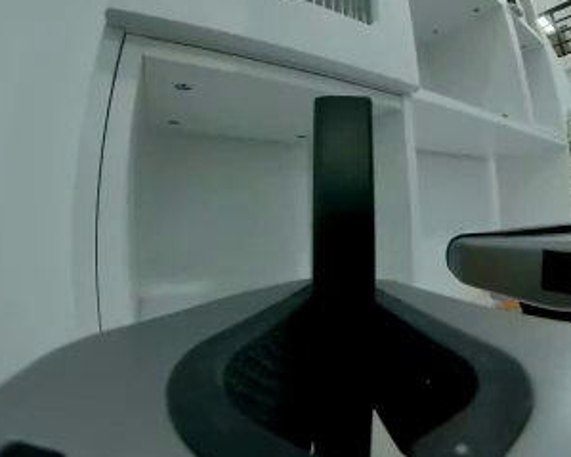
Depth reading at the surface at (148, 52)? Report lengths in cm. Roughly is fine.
17

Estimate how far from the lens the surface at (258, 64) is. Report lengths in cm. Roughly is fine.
21

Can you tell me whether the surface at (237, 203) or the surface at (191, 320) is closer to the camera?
surface at (191, 320)

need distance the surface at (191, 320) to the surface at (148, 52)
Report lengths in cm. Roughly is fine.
19

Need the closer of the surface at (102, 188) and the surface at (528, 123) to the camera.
surface at (102, 188)

